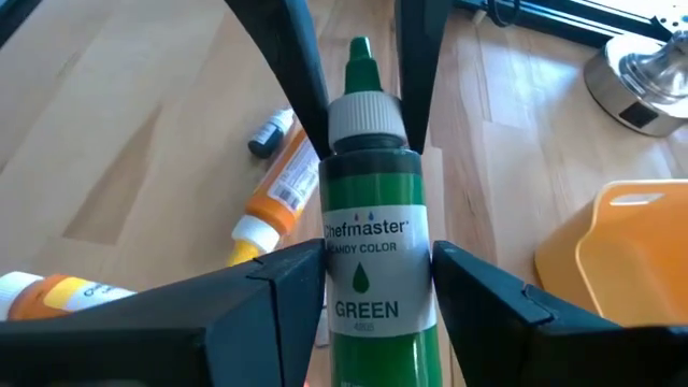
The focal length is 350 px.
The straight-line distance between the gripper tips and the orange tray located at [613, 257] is 291 mm.
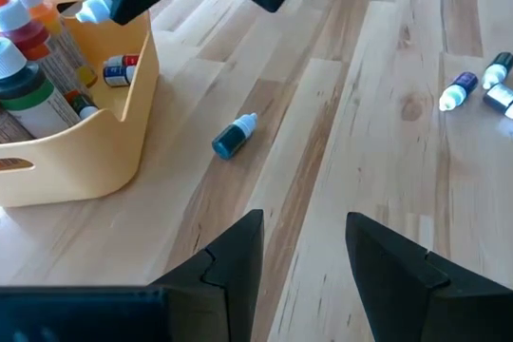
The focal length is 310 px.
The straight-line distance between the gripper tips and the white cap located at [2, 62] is 225 mm.
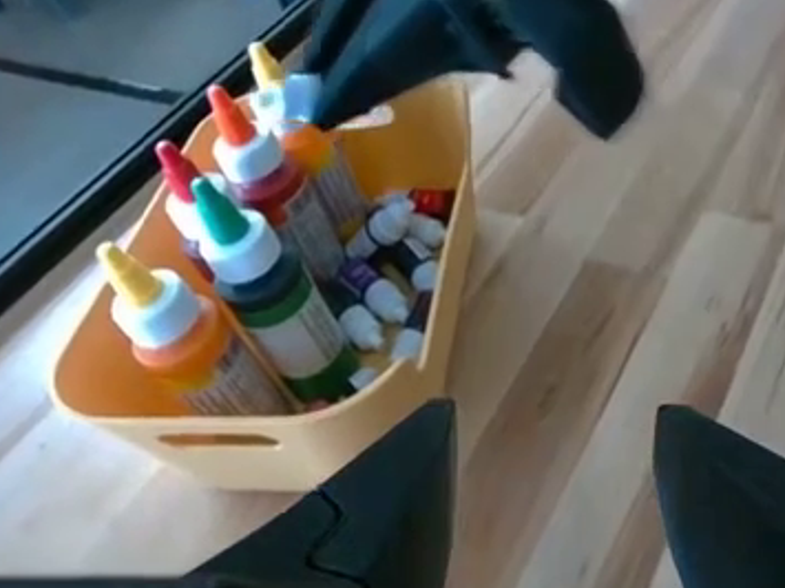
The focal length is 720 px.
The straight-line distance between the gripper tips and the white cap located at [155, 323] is 202 mm.
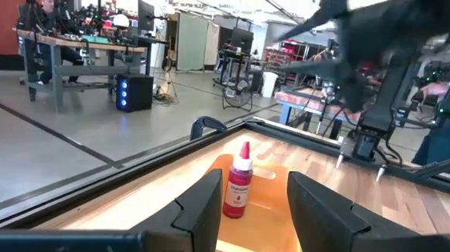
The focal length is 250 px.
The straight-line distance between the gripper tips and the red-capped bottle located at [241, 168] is 249 mm.
